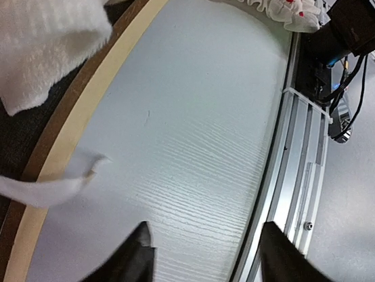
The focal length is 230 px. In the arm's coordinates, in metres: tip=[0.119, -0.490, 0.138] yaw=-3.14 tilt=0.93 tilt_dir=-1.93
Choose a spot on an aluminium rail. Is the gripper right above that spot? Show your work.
Aluminium rail: at (304, 160)
Going straight down, the gripper lands at: (153, 219)
Gap right in the picture ≈ 0.188 m
Gap up in the picture ≈ 0.069 m
Picture right, in the arm's axes = (cos(yaw), sin(yaw)) = (cos(-3.14), sin(-3.14)) = (-1.000, -0.002)
Picture up, in the arm's axes = (-sin(yaw), cos(yaw)) = (0.002, -1.000)
Move = gap right × picture right + gap up × picture up = 0.188 × (-1.000, -0.002) + 0.069 × (0.002, -1.000) = (-0.188, -0.069) m
Target = tip + move = (0.119, -0.490) + (-0.188, -0.069) = (-0.069, -0.559) m
Distance to move = √((-0.188)² + (-0.069)²) = 0.200 m
Lined up (within 0.02 m)? 0.200 ≥ 0.02, so no
